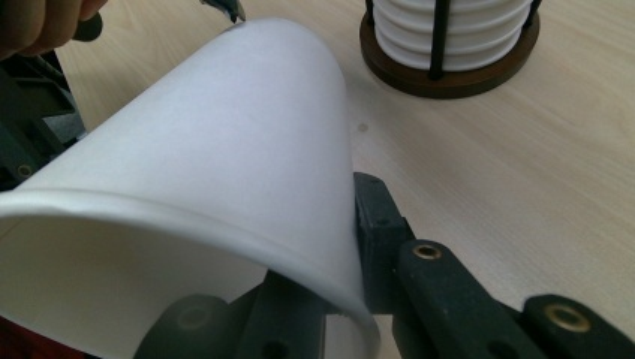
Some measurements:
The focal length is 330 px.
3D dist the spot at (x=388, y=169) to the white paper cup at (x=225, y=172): 13.2 centimetres
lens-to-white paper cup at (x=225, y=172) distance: 6.0 centimetres
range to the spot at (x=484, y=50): 17.3 centimetres
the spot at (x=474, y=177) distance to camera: 16.8 centimetres
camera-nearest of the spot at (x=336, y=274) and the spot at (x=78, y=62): the spot at (x=336, y=274)
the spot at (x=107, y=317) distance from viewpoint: 9.8 centimetres
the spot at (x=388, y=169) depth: 18.0 centimetres
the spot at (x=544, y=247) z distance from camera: 14.6 centimetres
